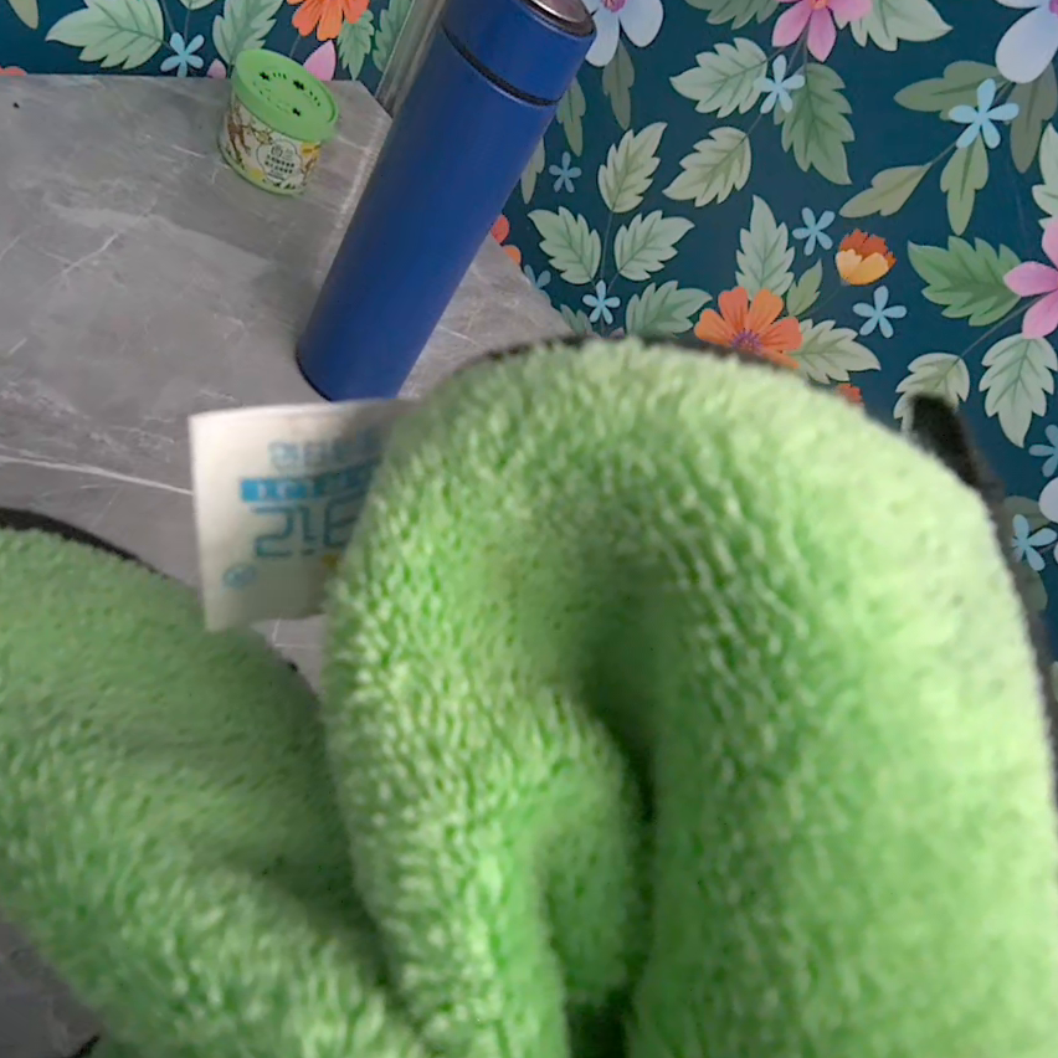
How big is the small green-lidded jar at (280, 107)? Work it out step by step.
True span ≈ 7.8 cm
Endpoints: (245, 178), (301, 65)
Span in the image = √((301 - 245)² + (178 - 65)²) = 126 px
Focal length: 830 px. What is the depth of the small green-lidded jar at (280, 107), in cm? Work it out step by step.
Distance from the camera = focal length × true span / span in the image = 830 × 7.8 / 126 = 51.4 cm
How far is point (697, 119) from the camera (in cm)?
61.0
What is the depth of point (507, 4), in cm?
34.2
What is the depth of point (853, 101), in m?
0.544
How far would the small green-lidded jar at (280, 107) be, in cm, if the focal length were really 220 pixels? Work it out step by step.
Distance from the camera = focal length × true span / span in the image = 220 × 7.8 / 126 = 13.6 cm
